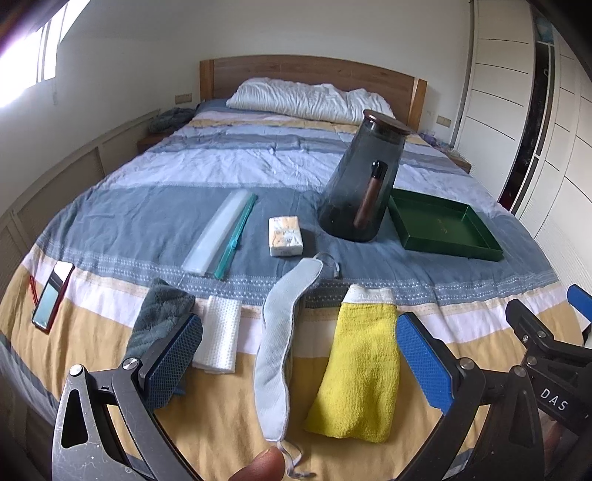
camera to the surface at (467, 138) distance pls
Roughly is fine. 57 inches
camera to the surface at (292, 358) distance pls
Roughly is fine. 10 inches
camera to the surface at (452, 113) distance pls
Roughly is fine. 59 inches
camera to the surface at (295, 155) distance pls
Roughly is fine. 30 inches
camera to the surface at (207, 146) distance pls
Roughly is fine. 33 inches
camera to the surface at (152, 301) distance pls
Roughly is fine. 9 inches
